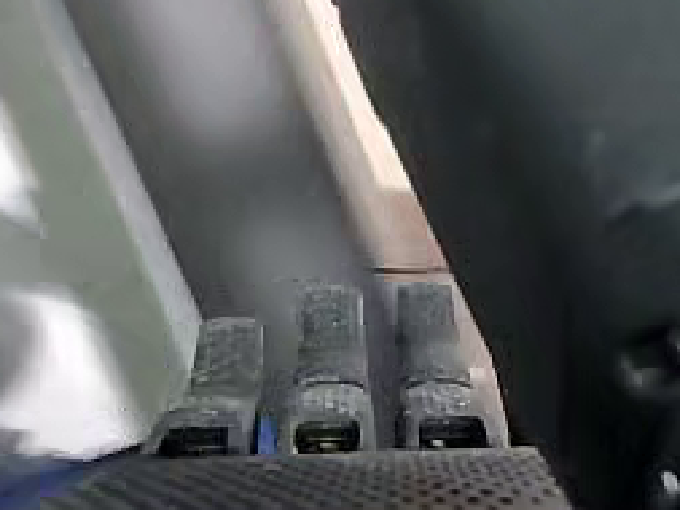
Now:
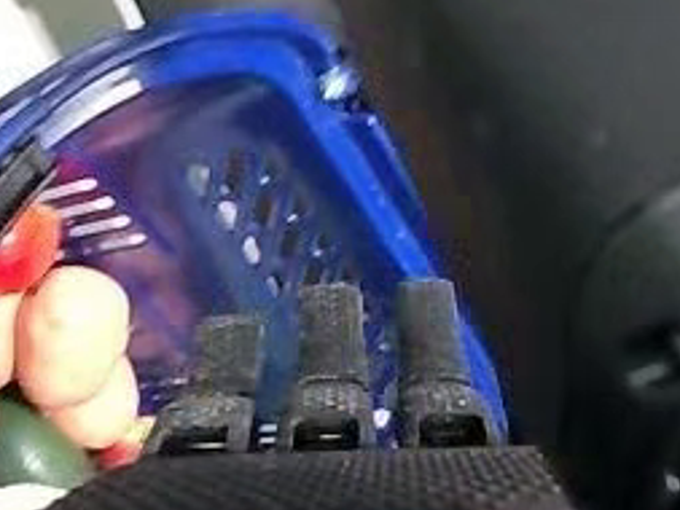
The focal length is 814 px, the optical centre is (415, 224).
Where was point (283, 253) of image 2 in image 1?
out of view
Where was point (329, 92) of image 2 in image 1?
hidden
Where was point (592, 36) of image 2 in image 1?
on the gripper
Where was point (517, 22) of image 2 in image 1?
on the gripper
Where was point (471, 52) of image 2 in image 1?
on the gripper
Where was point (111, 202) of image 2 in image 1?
out of view
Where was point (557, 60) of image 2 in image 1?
on the gripper
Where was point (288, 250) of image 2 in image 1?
out of view
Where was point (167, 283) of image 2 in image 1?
out of view
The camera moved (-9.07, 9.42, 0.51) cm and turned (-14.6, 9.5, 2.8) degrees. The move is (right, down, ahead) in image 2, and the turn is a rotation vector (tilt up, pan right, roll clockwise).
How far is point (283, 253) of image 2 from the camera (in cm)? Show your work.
In image 1: out of view, so can't triangulate
Depth by eye: about 46.1 cm
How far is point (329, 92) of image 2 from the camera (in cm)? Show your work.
In image 1: hidden, so can't triangulate
Depth by eye: about 38.2 cm
